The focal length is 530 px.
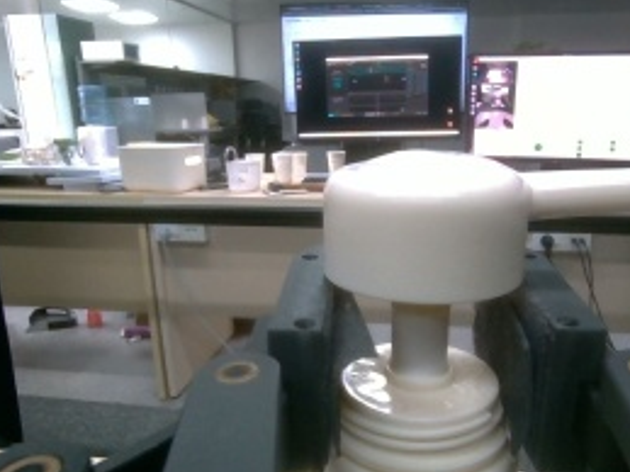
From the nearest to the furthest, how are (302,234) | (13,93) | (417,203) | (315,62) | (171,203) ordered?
(417,203), (171,203), (302,234), (315,62), (13,93)

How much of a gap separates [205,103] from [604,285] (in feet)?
13.031

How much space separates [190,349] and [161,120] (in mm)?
3327

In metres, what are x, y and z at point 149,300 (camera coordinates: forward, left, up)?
(1.808, 0.542, -0.215)

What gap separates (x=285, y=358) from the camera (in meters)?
0.077

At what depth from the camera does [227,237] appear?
67.14 inches

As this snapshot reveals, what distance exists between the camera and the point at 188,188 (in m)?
1.737

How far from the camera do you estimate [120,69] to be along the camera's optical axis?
4.625 m

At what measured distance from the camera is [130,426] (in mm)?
1744

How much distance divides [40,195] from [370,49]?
44.45 inches

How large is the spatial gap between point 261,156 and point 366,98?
424mm

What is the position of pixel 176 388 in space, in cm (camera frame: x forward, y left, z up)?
(191.2, 48.5, -53.9)

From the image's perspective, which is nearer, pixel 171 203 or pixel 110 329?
pixel 171 203

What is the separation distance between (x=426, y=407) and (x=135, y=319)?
2557 millimetres

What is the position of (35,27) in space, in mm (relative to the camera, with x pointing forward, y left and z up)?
(4153, 2058, 1542)

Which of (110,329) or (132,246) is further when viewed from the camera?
(110,329)

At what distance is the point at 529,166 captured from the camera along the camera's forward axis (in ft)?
5.709

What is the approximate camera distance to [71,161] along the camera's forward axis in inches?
77.12

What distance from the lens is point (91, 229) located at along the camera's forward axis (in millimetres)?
1782

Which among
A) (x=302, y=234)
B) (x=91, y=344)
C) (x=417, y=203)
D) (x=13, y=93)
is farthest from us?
(x=13, y=93)

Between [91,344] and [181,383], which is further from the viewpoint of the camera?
[91,344]

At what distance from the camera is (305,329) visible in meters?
0.076

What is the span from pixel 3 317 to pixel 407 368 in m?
1.566
